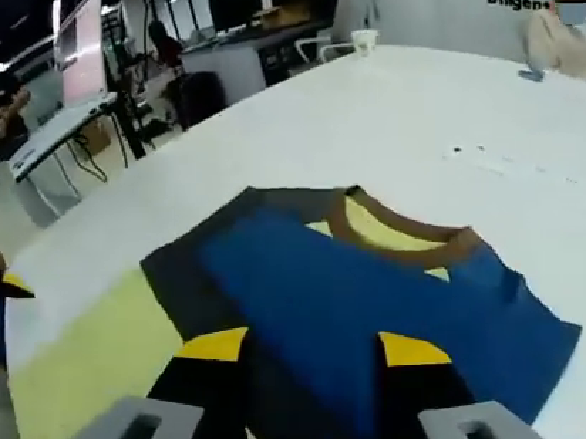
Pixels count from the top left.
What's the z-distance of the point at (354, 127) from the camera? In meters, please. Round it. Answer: around 0.43 m
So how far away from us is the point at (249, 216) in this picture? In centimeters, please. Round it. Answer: around 31 cm
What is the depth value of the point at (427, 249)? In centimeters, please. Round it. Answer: around 23 cm
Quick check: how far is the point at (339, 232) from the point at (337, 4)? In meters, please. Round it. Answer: around 2.23 m
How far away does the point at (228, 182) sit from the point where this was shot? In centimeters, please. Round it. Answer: around 38 cm
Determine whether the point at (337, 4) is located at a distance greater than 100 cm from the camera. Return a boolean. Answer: true
